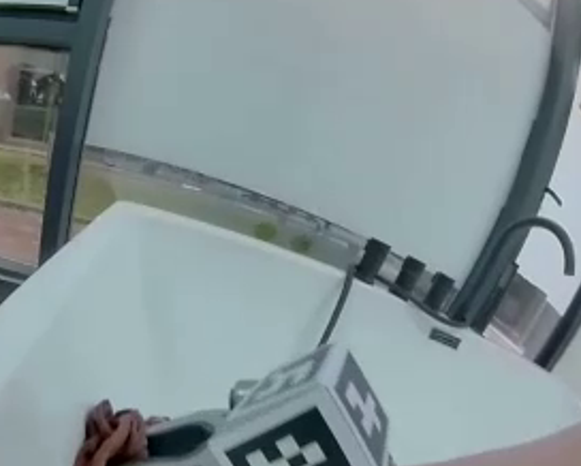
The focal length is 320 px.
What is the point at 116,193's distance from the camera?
937 millimetres

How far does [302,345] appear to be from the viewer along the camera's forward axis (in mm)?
598

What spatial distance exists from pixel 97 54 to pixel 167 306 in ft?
2.555

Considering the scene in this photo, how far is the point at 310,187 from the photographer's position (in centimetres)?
112.3

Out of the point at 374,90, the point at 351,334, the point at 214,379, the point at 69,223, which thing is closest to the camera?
the point at 214,379

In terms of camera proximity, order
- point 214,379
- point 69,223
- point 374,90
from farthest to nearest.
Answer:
1. point 374,90
2. point 69,223
3. point 214,379

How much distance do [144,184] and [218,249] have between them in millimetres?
563

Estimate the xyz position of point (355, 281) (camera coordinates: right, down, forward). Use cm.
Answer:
(12.5, 8.7, 65.7)

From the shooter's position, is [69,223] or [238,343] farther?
[69,223]

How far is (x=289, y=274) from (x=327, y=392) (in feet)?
1.472

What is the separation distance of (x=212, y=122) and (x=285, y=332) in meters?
0.678

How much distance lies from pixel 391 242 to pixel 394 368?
635 millimetres

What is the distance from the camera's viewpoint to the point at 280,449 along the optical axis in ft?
0.450

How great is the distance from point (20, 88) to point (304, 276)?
98.5cm

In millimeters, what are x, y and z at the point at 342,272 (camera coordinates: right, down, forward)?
(100, 72, 656)

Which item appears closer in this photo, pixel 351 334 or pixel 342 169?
pixel 351 334

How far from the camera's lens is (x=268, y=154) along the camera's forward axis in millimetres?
1058

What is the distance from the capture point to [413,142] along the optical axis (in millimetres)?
1193

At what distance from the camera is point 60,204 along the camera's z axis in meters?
0.813

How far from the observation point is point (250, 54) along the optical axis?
976 millimetres

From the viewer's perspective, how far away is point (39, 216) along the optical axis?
87.6cm

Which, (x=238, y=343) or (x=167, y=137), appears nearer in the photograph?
(x=238, y=343)

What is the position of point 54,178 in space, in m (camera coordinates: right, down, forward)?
(-0.644, -0.204, 0.795)
